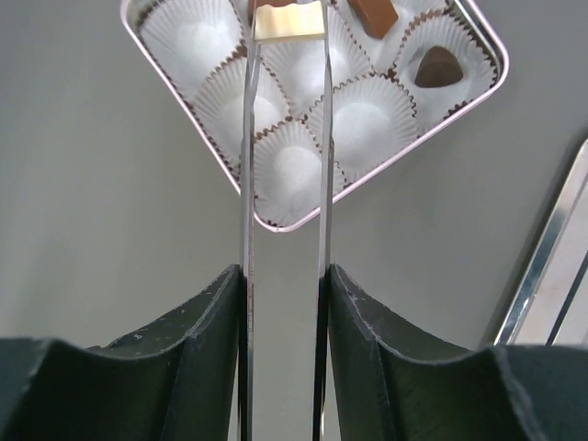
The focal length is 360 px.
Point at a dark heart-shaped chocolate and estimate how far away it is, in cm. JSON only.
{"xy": [438, 69], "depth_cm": 24.0}
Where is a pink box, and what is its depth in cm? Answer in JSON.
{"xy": [277, 223], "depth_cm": 22.7}
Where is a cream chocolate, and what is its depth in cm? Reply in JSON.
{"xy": [287, 22], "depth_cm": 12.7}
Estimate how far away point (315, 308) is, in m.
0.274
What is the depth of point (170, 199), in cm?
27.9
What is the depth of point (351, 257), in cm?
27.2
